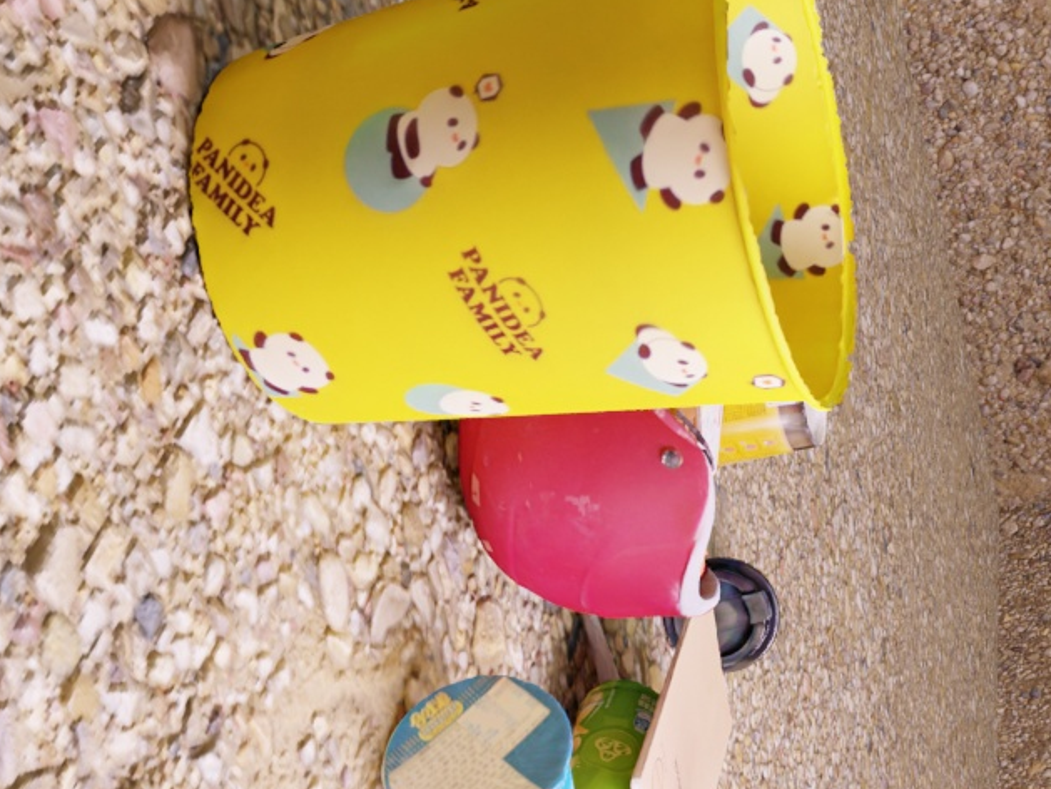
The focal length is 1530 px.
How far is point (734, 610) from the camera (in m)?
1.22
